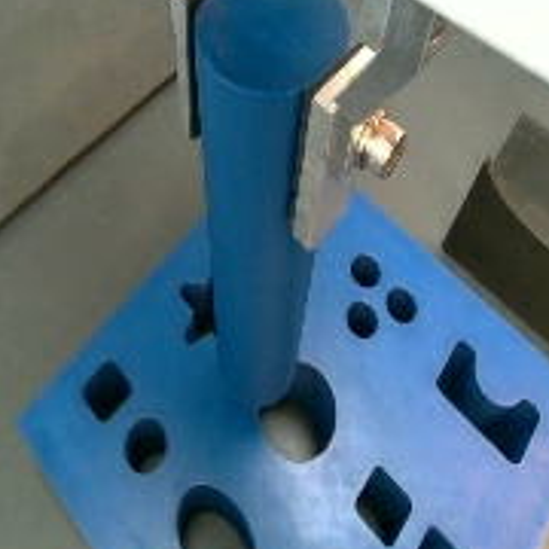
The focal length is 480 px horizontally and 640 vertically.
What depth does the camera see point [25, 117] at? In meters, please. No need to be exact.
Approximately 0.35 meters.
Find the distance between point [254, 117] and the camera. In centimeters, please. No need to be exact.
Somewhere near 12 centimeters.
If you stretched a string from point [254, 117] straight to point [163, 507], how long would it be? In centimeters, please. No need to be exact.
The distance is about 17 centimeters.
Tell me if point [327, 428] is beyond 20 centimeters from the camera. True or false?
True
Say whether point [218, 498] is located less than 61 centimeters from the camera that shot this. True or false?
True
